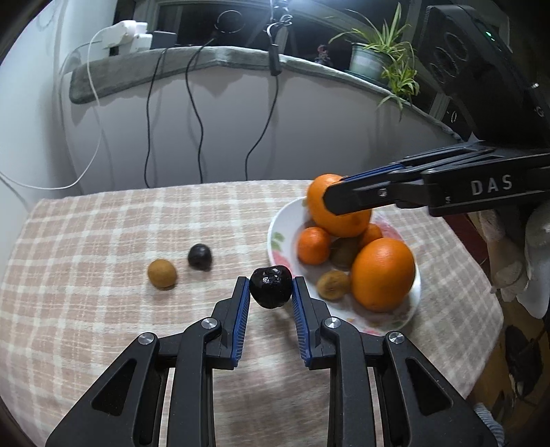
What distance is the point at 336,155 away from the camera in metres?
0.536

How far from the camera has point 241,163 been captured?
18.83 inches

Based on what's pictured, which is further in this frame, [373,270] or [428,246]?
[428,246]

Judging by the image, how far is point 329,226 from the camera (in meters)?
0.198

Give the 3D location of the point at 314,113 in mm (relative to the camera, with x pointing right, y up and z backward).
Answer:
(98, 264, -429)

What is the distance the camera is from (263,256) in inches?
8.65

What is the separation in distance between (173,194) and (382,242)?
0.830 feet

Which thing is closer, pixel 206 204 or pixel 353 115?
pixel 206 204

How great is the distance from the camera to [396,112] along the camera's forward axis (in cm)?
46.5

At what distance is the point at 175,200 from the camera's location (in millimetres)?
252

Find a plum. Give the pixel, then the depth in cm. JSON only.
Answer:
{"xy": [270, 286], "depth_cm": 11.2}

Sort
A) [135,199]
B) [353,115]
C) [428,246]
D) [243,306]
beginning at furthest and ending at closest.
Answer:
[353,115]
[428,246]
[135,199]
[243,306]

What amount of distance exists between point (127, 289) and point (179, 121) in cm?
34.2

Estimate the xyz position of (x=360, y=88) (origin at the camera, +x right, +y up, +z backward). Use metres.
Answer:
(0.215, 0.337, -0.394)

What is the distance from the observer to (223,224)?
24.1 cm

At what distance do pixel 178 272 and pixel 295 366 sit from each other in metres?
0.135

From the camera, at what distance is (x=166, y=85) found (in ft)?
0.960

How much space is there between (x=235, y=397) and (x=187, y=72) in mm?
431
